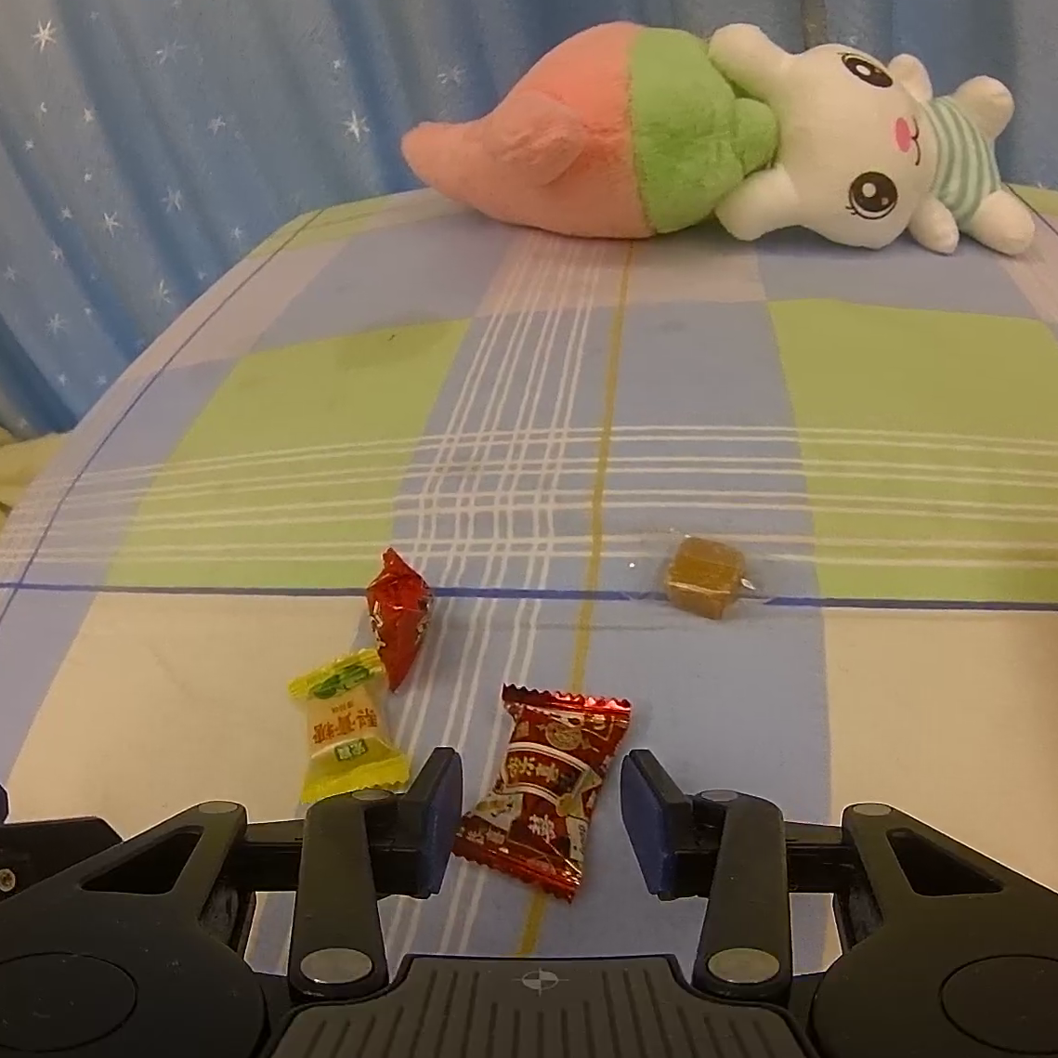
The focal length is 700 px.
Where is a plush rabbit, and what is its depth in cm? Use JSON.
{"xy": [727, 143], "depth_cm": 28.5}
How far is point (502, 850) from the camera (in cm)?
16.1
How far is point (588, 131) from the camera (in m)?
0.281
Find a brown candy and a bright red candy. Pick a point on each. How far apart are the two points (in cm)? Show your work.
Brown candy: pixel (704, 577), depth ≈ 20.1 cm
Bright red candy: pixel (398, 617), depth ≈ 20.4 cm
Difference in the image plane ≈ 9.1 cm
Depth difference = 20.4 − 20.1 = 0.3 cm
Distance = √(difference in the image plane² + depth difference²) = √(9.1² + 0.3²) = 9.1 cm
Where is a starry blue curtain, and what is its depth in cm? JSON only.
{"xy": [77, 143], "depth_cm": 52.0}
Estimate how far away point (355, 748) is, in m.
0.189
